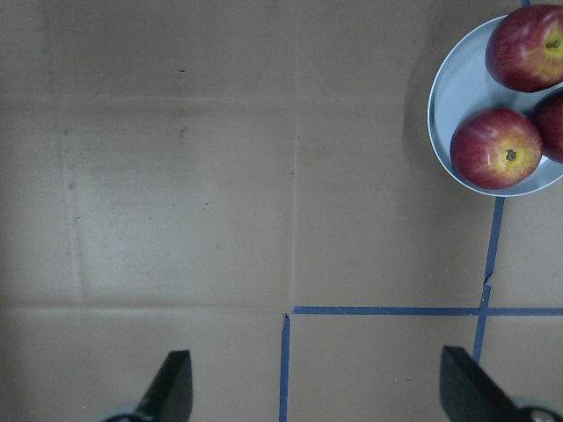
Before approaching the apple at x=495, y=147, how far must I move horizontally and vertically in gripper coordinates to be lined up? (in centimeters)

right by 18.2; up by 9.5

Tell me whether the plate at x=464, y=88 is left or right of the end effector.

right

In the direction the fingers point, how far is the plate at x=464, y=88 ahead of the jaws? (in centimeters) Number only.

28.2

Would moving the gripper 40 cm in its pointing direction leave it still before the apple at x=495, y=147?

no

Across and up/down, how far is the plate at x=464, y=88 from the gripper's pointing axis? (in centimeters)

right by 17.3; up by 15.8

